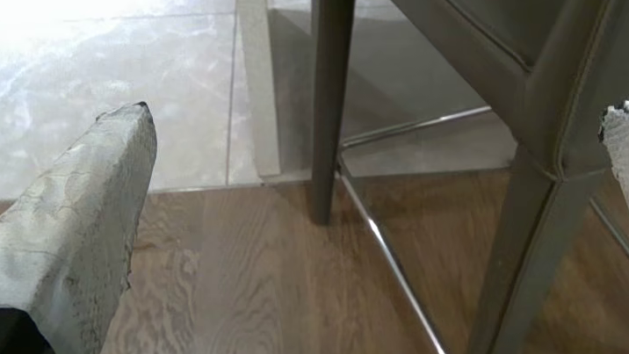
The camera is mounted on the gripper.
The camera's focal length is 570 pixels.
Which of the two, pixel (521,279) or pixel (625,18), is further from the camera?
pixel (521,279)
Please tell me the depth of pixel (186,252) as seen from the camera. Give it in inches.
36.6
Which is further into the scene, pixel (158,292) or pixel (60,76)?
pixel (60,76)
What distance is pixel (6,81) from the camera at, in inches?
48.9
What's the z-distance of pixel (621,18) from the camera, in inches?
9.7
Can you measure pixel (158,292) to pixel (6,81), in inches?
26.8
